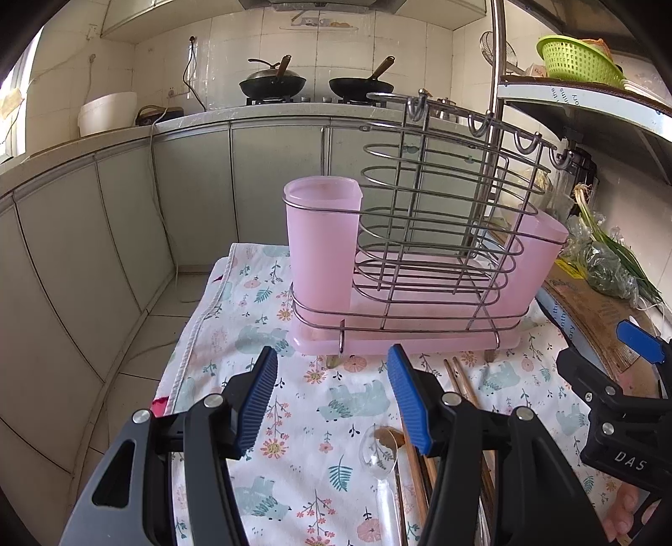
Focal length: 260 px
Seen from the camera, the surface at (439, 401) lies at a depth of 7.4 cm.
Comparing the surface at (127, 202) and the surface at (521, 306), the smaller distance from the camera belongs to the surface at (521, 306).
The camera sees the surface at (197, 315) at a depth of 29.3 cm.
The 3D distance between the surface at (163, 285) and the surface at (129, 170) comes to 57.9 cm.
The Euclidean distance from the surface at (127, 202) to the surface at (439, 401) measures 110.5 cm.
